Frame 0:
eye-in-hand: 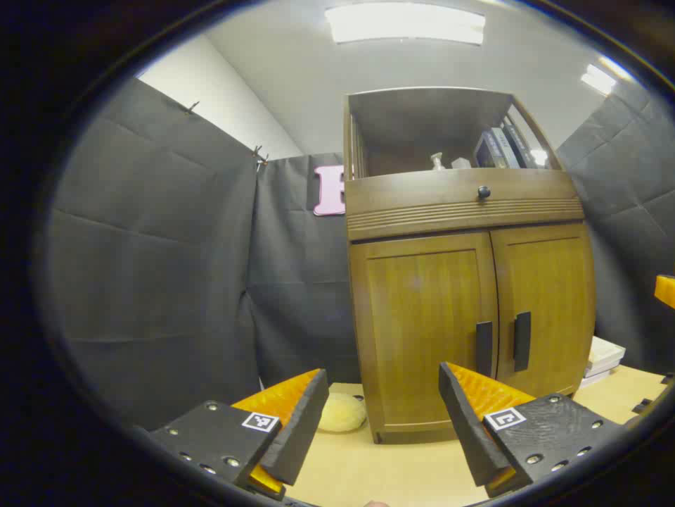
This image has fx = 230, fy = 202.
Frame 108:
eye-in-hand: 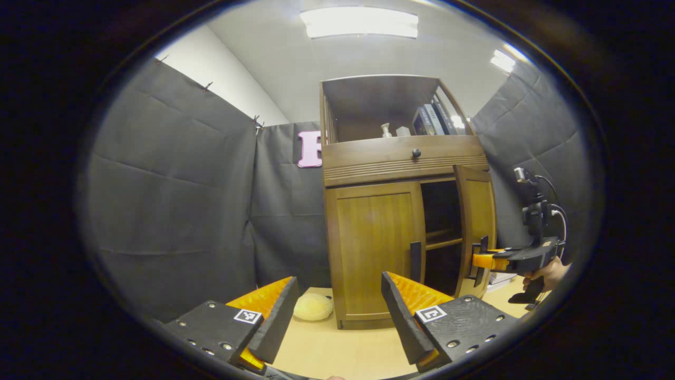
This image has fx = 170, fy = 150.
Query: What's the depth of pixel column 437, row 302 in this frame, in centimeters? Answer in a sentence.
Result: It's about 6.2 cm away.
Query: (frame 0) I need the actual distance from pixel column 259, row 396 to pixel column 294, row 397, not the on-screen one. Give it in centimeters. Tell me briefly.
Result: Close to 1.8 cm.
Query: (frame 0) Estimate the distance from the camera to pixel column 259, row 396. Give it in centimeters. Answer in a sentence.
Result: The depth is 8.8 cm.
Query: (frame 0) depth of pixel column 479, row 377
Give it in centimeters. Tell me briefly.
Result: 8.5 cm from the camera.
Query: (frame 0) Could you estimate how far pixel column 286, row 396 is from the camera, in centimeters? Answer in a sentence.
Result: The depth is 9.0 cm.
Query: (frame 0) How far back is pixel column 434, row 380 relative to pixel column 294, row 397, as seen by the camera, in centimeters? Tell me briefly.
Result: About 13.1 cm further away.
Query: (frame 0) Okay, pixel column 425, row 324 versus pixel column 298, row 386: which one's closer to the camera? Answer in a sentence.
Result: That's pixel column 298, row 386.
